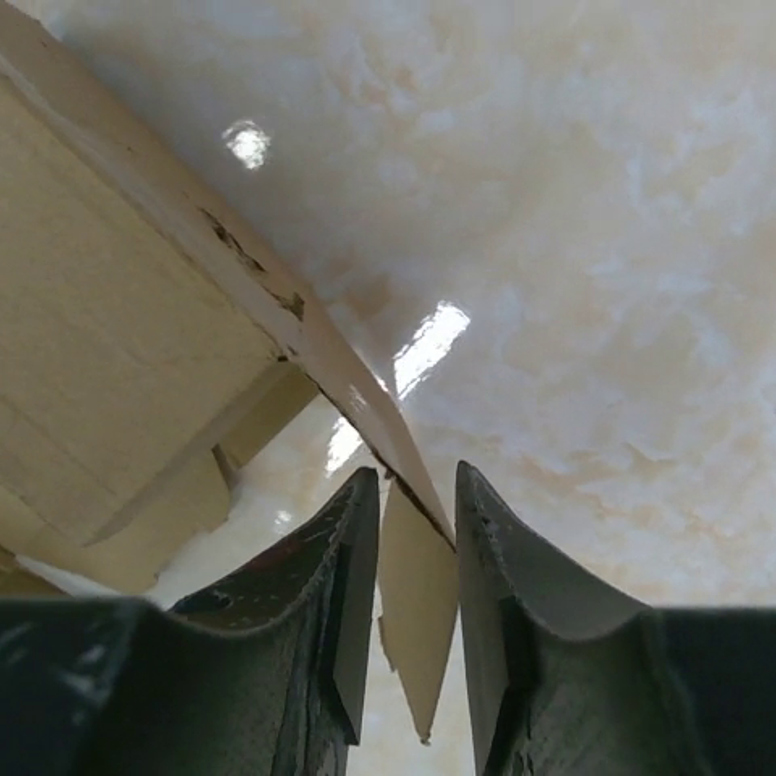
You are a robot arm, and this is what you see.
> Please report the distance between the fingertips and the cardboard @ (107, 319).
~74 millimeters
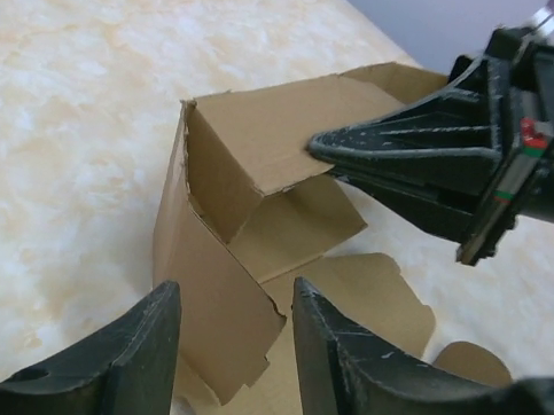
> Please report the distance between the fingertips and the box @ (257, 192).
~54 millimeters
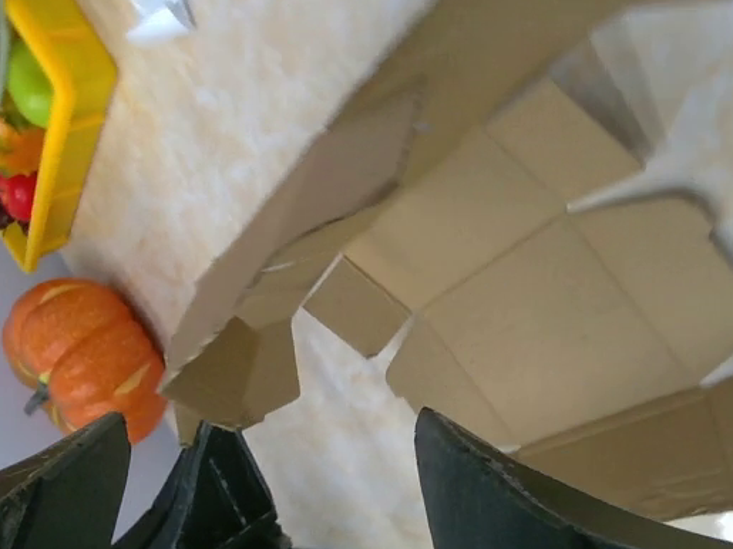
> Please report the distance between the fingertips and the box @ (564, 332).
~201 millimeters
